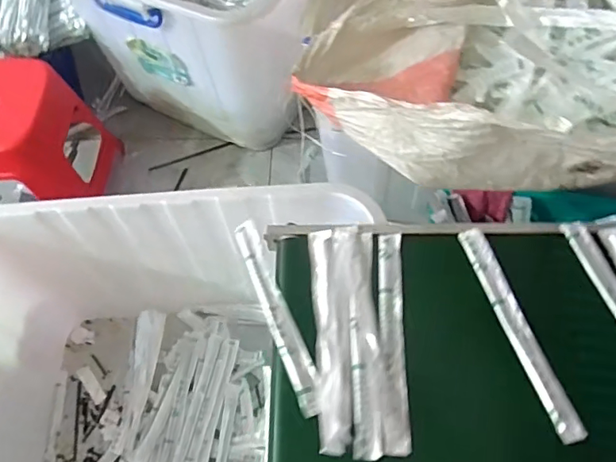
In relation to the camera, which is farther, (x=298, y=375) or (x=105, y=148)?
(x=105, y=148)

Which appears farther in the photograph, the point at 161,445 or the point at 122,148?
the point at 122,148

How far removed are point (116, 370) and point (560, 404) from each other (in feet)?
2.810

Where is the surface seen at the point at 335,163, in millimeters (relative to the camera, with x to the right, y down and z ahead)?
(61, -150, 1168)

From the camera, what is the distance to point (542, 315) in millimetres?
663

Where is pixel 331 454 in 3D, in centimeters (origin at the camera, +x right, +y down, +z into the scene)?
(2.6, 24.4, 57.7)

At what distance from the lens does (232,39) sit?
1.036 metres

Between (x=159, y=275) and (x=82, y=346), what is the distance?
0.227m

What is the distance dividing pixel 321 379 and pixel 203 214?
348mm

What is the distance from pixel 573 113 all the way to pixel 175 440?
883mm

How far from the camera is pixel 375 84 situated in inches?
31.43

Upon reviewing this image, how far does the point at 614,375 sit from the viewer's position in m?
0.619

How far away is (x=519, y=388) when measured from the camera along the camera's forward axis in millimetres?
614

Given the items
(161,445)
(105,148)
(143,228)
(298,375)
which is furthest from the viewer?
(105,148)

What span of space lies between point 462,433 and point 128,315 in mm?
788

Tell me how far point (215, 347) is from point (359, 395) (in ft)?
1.776

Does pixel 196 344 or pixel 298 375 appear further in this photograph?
pixel 196 344

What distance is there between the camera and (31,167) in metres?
1.093

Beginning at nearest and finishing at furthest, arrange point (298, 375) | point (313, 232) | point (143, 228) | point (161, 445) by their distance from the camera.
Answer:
point (298, 375)
point (313, 232)
point (143, 228)
point (161, 445)

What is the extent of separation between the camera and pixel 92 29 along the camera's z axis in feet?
4.082

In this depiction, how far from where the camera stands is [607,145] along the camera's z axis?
1.886 ft

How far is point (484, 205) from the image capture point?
0.965 meters

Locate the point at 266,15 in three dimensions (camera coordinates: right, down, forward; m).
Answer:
(-0.080, -0.411, 1.007)
